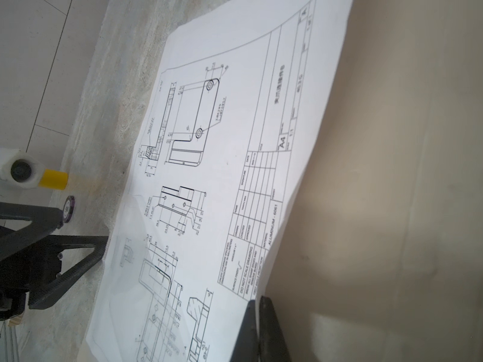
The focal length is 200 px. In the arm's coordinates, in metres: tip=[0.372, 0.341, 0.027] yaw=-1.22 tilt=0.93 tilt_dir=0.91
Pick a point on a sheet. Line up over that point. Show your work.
Sheet: pixel (226, 140)
Where the gripper would land: (266, 304)
Error right in the picture: about -0.027 m
Error up in the picture: about 0.091 m
Picture right, in the arm's axes = (cos(yaw), sin(yaw)) = (cos(-1.22), sin(-1.22)) = (0.344, -0.939)
Picture up, in the arm's axes = (-sin(yaw), cos(yaw)) = (0.939, 0.344)
Move = error right * picture right + error up * picture up = -0.027 * (0.344, -0.939) + 0.091 * (0.939, 0.344) = (0.076, 0.057) m
New position = tip + move = (0.372, 0.341) + (0.076, 0.057) = (0.448, 0.398) m
Distance to move = sqrt(0.076^2 + 0.057^2) = 0.095 m
Lined up before the move (within 0.02 m)? 0.095 >= 0.02, so no
